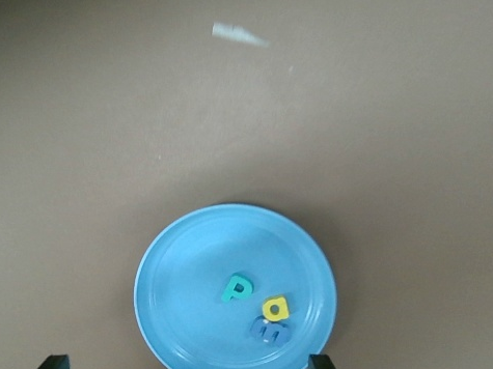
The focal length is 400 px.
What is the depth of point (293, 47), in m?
0.369
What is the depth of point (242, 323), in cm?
41.5
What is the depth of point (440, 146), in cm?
37.4
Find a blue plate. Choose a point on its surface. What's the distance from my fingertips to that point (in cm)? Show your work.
Where the fingertips would meet: pixel (190, 363), depth ≈ 16.4 cm
Blue plate: pixel (199, 334), depth ≈ 42.0 cm
Ahead = object depth - fingertip depth = 42.0 - 16.4 = 25.6 cm
Right of the fingertips ≈ -0.7 cm
Down from the fingertips ≈ 6.6 cm
Straight-line distance = sqrt(ahead^2 + right^2 + down^2) = sqrt(25.6^2 + (-0.7)^2 + 6.6^2) = 26.4 cm
